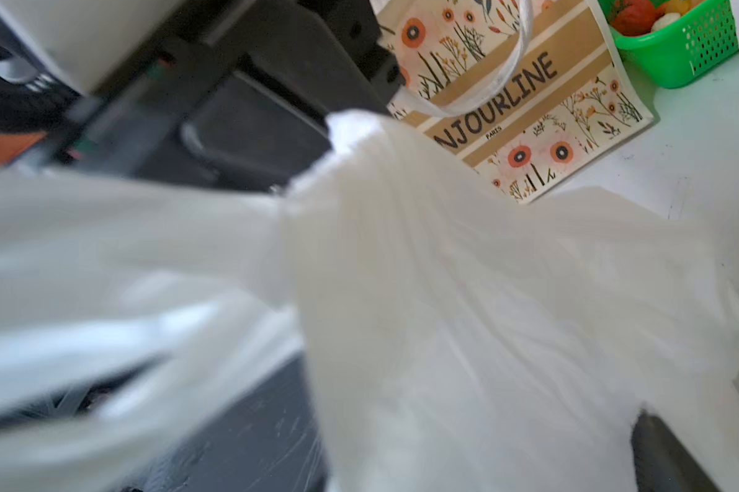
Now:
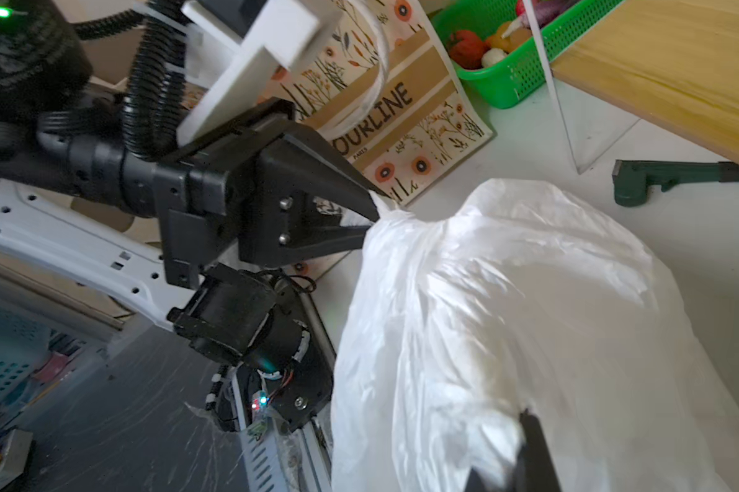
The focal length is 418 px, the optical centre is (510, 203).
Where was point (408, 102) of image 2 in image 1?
[552, 76]
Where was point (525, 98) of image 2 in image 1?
[704, 75]
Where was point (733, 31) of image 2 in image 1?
out of view
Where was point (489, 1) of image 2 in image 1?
out of view
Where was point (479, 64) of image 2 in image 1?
[647, 31]
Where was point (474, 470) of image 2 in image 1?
moved
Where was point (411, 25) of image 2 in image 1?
out of view
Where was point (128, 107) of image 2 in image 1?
moved
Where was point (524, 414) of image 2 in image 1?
moved
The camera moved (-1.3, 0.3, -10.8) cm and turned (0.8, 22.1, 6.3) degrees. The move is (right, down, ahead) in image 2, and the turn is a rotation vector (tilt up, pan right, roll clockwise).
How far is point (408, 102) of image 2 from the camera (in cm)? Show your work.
In image 1: (552, 76)
Lens distortion: small, but non-square pixels can throw off triangulation
Depth ~ 59.7 cm
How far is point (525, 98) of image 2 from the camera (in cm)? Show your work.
In image 1: (704, 75)
Lens distortion: small, but non-square pixels can throw off triangulation
Depth ~ 70.3 cm
